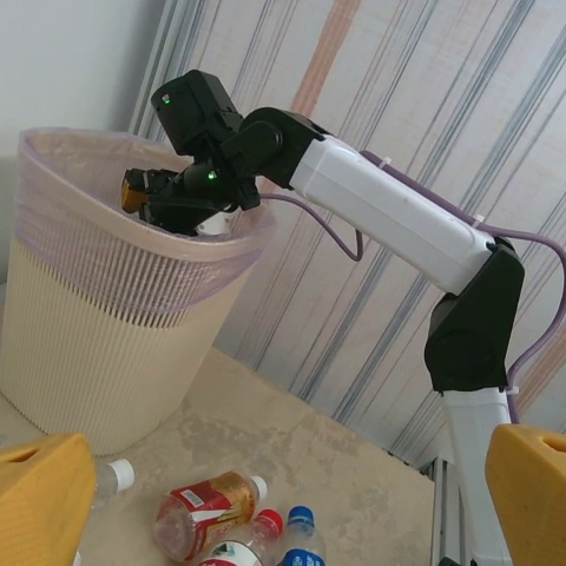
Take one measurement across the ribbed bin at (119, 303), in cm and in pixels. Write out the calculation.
Physical size: about 36.6 cm
Edge pixels: (23, 414), (164, 152)
Size in pixels = sqrt((164 - 23)^2 + (414 - 152)^2) = 298 px
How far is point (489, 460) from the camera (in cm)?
9.1
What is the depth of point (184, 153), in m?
0.46
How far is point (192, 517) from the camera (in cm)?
43.8
